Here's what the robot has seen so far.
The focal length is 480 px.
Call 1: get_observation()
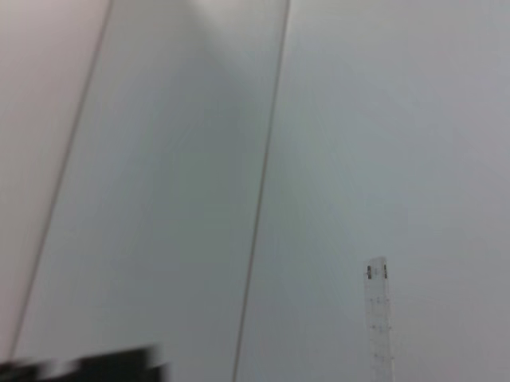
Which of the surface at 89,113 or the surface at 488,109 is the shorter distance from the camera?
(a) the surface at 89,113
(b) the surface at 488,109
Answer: (b)
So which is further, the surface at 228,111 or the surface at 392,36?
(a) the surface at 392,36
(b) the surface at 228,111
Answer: (b)
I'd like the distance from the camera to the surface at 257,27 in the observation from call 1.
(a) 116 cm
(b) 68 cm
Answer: (b)
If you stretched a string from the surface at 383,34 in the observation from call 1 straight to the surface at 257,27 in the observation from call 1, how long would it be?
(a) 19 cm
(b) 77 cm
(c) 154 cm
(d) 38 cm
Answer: (a)
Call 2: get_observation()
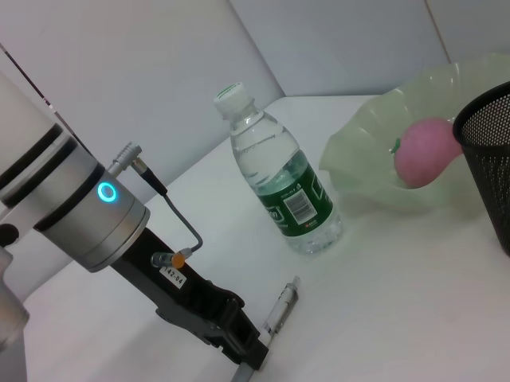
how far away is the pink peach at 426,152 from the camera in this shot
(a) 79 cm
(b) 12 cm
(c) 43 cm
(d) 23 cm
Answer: (c)
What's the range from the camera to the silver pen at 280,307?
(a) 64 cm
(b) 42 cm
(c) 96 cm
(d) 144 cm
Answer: (b)
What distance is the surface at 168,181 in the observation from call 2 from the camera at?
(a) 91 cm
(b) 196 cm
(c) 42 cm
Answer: (a)
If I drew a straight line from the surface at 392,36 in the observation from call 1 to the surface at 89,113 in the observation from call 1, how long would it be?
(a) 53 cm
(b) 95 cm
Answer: (a)
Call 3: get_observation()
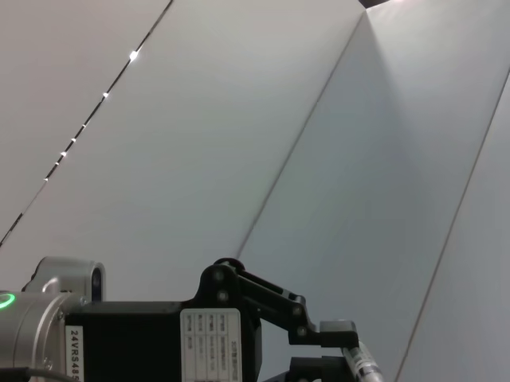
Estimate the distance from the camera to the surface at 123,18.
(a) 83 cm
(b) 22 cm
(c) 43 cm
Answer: (a)
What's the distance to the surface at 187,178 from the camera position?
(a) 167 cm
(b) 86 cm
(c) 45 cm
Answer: (b)
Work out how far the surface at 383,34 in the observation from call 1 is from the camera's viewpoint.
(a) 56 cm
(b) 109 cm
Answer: (a)
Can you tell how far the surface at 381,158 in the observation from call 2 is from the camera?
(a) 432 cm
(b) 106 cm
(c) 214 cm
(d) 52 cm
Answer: (d)
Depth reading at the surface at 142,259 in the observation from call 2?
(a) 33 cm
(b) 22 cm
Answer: (a)
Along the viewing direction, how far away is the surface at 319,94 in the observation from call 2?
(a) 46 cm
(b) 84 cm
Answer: (b)
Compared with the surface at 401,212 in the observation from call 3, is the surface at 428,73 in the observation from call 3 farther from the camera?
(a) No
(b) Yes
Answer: (b)
